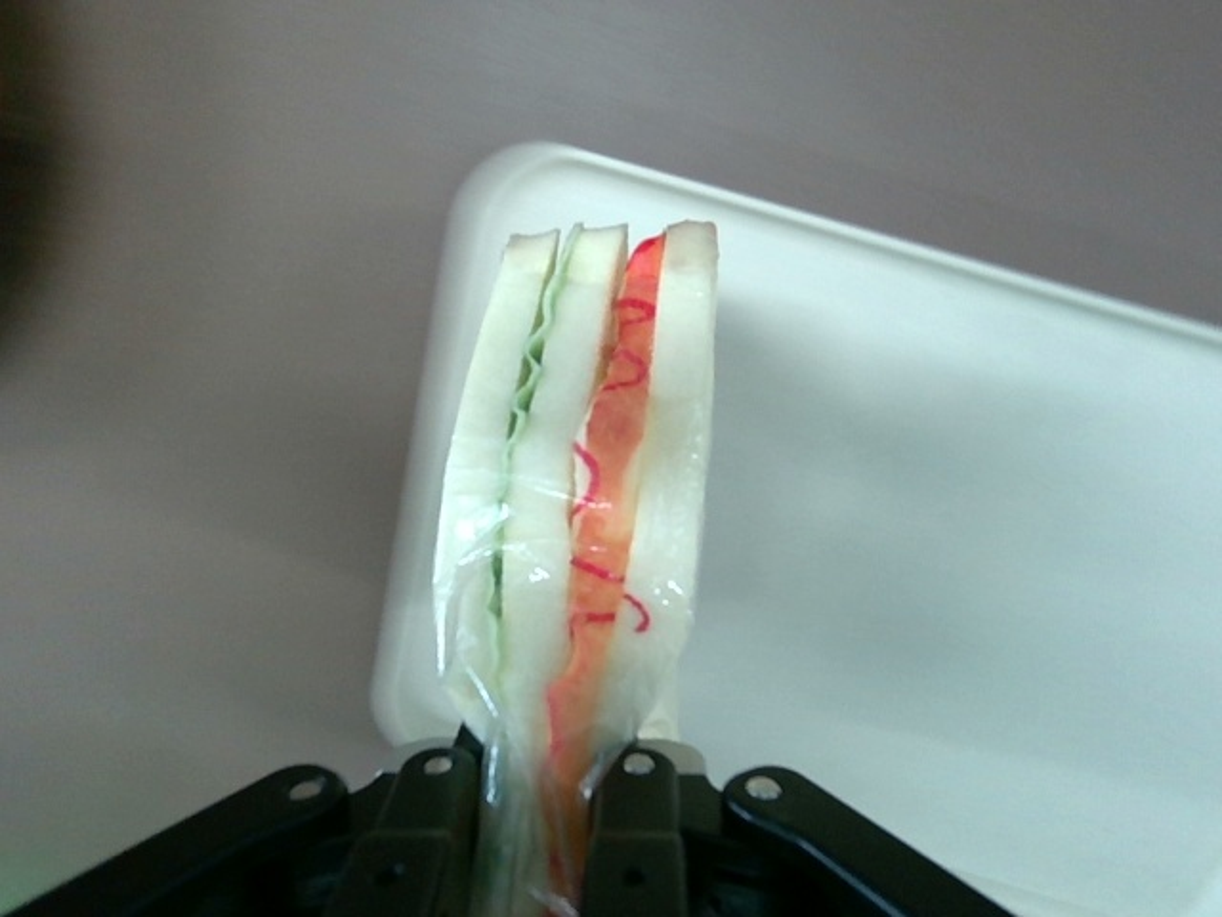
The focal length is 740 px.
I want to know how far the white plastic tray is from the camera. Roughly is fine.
28 cm.
